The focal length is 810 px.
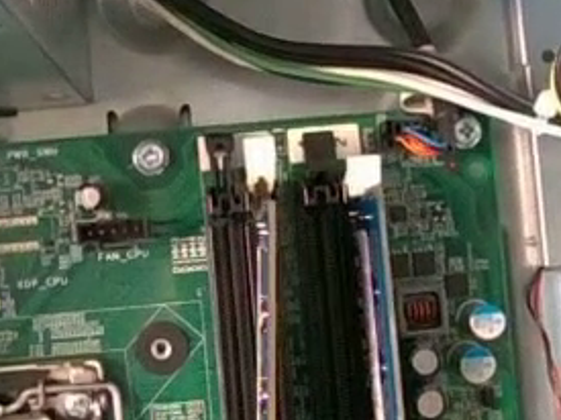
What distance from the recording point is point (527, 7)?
0.201 m

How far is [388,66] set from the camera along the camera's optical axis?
0.186 m

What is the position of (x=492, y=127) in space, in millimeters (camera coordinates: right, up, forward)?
(49, 19, 194)

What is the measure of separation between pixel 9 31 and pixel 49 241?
7.0 cm

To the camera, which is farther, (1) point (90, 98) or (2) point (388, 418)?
(1) point (90, 98)

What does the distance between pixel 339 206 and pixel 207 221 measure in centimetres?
3.0

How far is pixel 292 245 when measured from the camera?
175 mm

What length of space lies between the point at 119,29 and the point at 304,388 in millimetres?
95

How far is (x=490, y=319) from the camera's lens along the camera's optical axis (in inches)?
7.20

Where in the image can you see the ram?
(264, 349)

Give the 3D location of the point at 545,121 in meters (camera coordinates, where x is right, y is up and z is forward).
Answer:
(0.057, 0.019, 0.181)

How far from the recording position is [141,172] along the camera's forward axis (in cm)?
18.3

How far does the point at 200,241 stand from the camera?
0.607 ft

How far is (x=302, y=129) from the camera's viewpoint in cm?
17.2

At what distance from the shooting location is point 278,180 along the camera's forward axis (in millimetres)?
175

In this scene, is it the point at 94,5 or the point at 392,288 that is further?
the point at 94,5

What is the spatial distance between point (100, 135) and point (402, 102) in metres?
0.070

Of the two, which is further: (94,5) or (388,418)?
(94,5)
